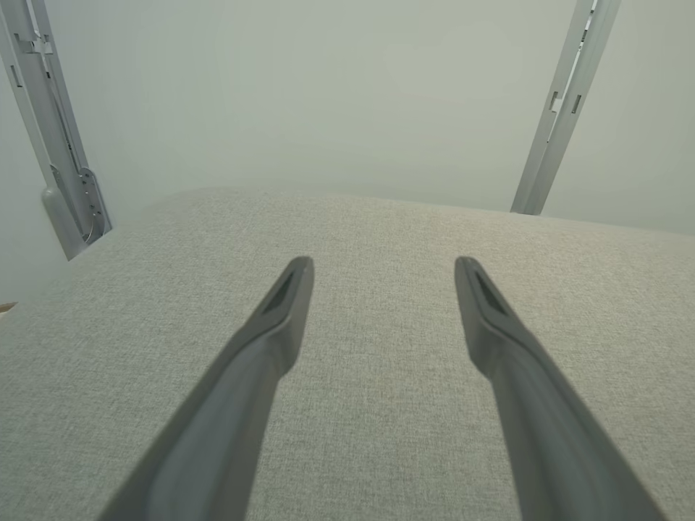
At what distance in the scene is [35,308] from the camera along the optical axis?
290 mm

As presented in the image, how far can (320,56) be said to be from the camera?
2.118 ft

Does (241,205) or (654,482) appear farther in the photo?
(241,205)

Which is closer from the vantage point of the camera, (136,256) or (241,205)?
(136,256)

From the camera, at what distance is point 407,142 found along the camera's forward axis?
2.344ft

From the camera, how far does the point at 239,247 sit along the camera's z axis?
1.157ft

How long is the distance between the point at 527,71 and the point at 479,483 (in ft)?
2.279

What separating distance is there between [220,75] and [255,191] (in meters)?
0.348

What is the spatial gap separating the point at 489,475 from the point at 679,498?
0.109 m

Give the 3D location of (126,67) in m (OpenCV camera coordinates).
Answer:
(-0.433, -0.378, 0.689)

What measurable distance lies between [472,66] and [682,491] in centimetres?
66.7

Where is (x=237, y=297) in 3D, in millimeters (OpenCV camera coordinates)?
(-89, 30, 293)

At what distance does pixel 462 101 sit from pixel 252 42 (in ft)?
1.352

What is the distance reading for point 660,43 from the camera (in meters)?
0.562

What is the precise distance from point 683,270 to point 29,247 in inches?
39.79

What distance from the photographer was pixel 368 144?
2.384 feet

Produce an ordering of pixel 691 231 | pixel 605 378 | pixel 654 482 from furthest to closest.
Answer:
pixel 691 231 → pixel 605 378 → pixel 654 482

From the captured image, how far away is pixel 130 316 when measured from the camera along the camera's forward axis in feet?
0.902

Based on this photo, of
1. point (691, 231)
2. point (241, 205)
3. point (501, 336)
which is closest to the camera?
point (501, 336)

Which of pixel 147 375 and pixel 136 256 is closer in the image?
pixel 147 375

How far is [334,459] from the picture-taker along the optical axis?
19.5 centimetres

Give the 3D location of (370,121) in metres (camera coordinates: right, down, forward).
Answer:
(0.046, -0.281, 0.700)

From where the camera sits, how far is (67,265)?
1.159 feet
